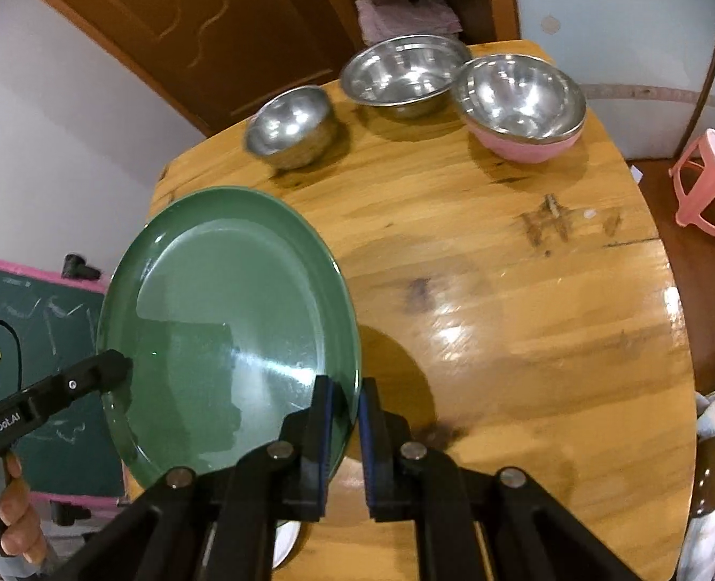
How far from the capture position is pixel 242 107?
1.30 m

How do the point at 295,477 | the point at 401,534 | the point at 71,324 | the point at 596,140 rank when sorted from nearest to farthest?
the point at 295,477, the point at 401,534, the point at 596,140, the point at 71,324

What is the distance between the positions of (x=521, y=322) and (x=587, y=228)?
0.10 m

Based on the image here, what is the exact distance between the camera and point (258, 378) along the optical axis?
141 millimetres

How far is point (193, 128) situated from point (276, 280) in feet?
5.31

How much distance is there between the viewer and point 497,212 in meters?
0.26

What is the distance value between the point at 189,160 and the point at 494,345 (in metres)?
0.53

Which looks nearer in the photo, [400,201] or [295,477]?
[295,477]

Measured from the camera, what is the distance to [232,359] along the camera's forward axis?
0.15 meters

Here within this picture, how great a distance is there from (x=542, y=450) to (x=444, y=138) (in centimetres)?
29.9

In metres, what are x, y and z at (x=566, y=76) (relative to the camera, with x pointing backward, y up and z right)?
(-0.199, 0.193, 0.189)

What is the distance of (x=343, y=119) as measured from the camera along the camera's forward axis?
0.36 metres

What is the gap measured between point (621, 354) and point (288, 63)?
1453 mm

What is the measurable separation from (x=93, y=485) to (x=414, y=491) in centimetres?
77.2

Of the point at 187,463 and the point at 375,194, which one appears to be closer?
the point at 187,463

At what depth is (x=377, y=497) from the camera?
64 mm

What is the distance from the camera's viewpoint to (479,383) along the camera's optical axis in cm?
22.5

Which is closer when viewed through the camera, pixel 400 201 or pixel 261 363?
pixel 261 363

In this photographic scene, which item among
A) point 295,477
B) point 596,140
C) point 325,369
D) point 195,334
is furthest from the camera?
point 596,140

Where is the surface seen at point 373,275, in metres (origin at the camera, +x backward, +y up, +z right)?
(-0.284, 0.013, 0.014)

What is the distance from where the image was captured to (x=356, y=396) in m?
0.11

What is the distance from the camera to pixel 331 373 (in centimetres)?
12.7

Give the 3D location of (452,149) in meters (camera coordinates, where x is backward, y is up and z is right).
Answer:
(-0.295, 0.140, 0.095)
